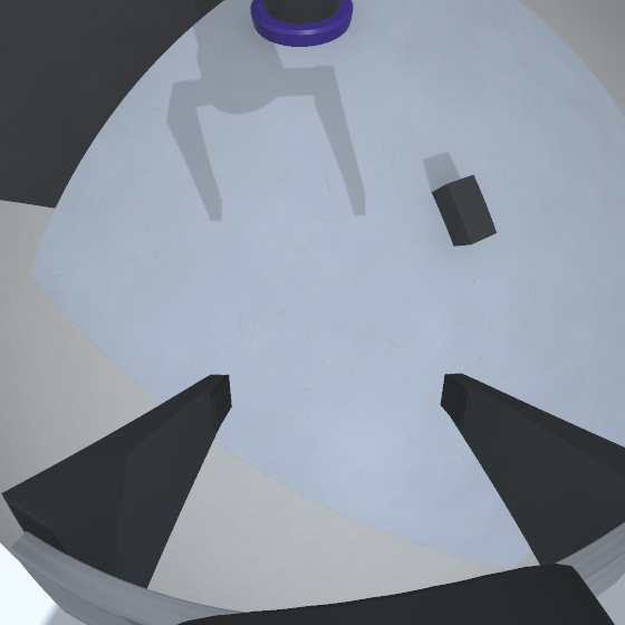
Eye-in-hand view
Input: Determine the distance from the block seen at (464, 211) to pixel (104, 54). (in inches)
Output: 20.4
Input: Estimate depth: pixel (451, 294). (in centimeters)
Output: 22.0
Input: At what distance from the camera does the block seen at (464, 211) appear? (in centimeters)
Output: 18.3
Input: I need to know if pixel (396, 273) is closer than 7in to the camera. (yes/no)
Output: no
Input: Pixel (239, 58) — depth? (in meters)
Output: 0.186
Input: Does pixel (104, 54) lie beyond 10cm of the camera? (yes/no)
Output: yes
